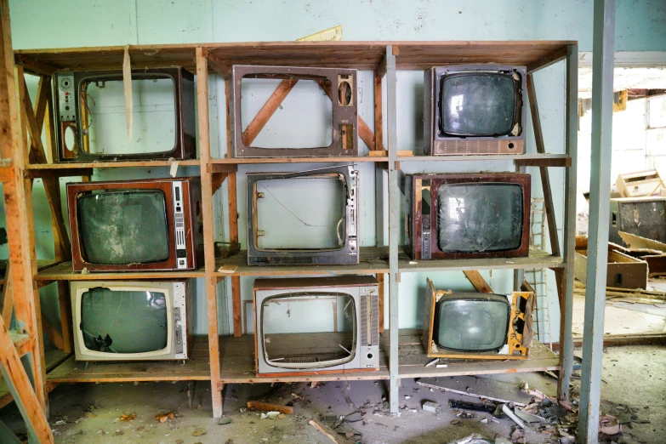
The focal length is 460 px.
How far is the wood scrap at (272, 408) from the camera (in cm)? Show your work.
Endpoints: (246, 403), (293, 411)
Actual span ~ 24.9 cm
Span in pixels = sqrt((293 - 246)**2 + (411 - 403)**2) = 48 px
Depth = focal length * actual span / span in pixels = 460 * 24.9 / 48 = 238.6 cm
